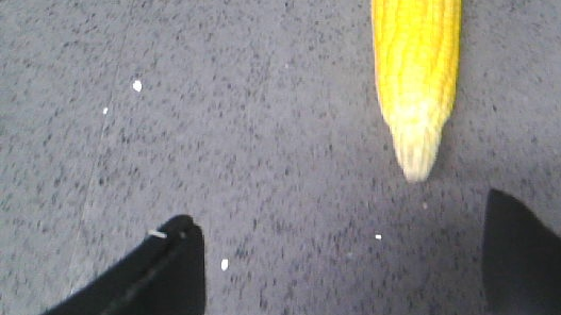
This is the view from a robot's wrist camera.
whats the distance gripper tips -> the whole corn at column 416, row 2 Estimated at 18.0 cm.
